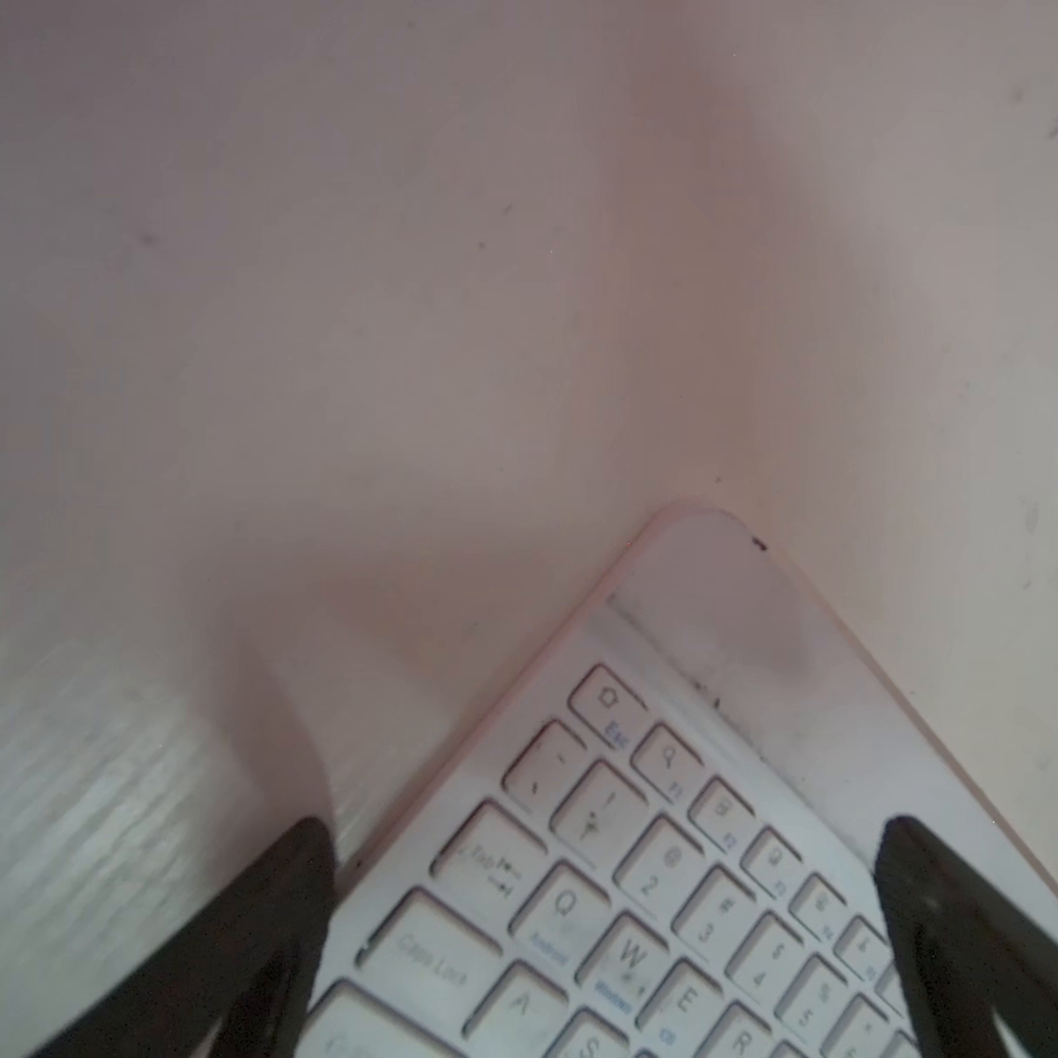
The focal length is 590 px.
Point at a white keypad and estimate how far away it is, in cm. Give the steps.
Pixel: (616, 714)
Edge pixels: (582, 682), (640, 736)
Size in pixels = sqrt((640 - 582)**2 + (736 - 682)**2) = 79 px
Real size ~ 1.5 cm
Distance from the camera = focal length * real size / size in pixels = 590 * 1.5 / 79 = 11.2 cm
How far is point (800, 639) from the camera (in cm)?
12.3
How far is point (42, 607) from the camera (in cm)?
8.2
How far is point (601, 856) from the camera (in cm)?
11.2
